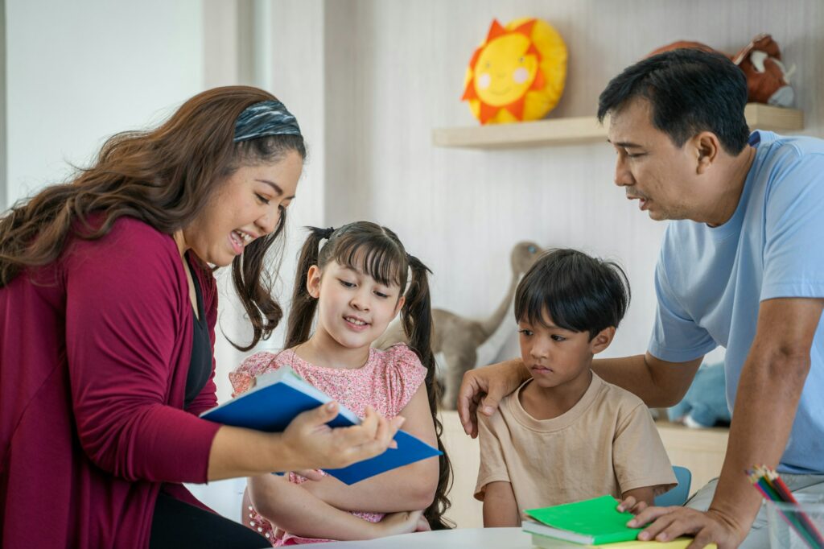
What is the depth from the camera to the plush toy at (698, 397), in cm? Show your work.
Opposite edges: (702, 365), (702, 428)
Physical size across the view ~ 17.6 cm
Apparent size = 428 - 365 = 63 px
Focal length ~ 960 px
Depth = focal length * physical size / apparent size = 960 * 17.6 / 63 = 268.2 cm
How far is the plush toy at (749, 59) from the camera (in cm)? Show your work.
Opposite edges: (648, 55), (781, 55)
Physical size across the view ~ 36.3 cm
Apparent size = 781 - 648 = 133 px
Depth = focal length * physical size / apparent size = 960 * 36.3 / 133 = 262.0 cm
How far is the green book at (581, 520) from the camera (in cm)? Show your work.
Opposite edges: (523, 529), (633, 515)
Physical size across the view ~ 14.3 cm
Apparent size = sqrt((633 - 523)**2 + (529 - 515)**2) = 111 px
Depth = focal length * physical size / apparent size = 960 * 14.3 / 111 = 123.7 cm
